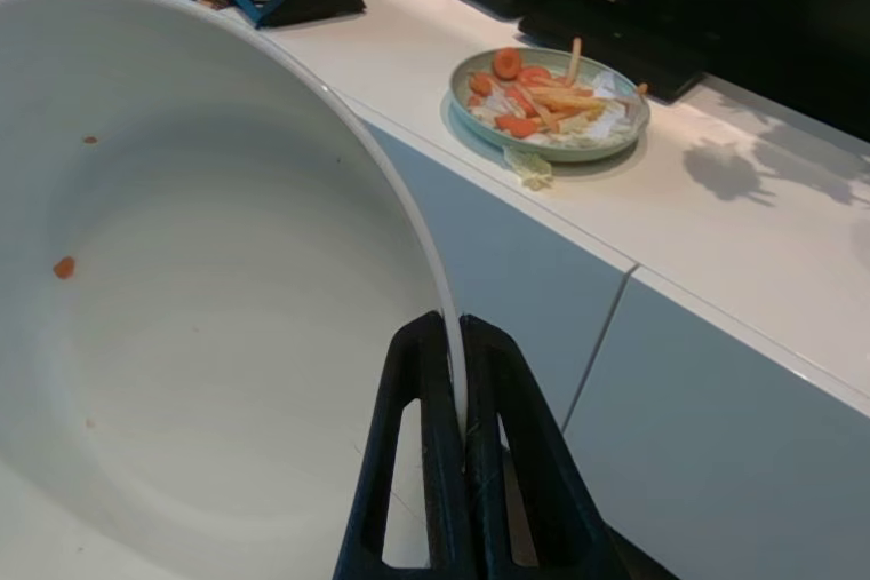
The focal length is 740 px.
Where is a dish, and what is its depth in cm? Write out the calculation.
Pixel: (591, 136)
Edge pixels: (451, 75), (642, 130)
Size in pixels = √((642 − 451)² + (130 − 75)²) = 199 px
Actual size ≈ 19.6 cm
Depth = focal length × actual size ÷ size in pixels = 740 × 19.6 ÷ 199 = 72.9 cm
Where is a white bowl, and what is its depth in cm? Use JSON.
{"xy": [98, 426], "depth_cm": 17.9}
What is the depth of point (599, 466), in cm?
73.7
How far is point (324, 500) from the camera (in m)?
0.177
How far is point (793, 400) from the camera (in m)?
0.545
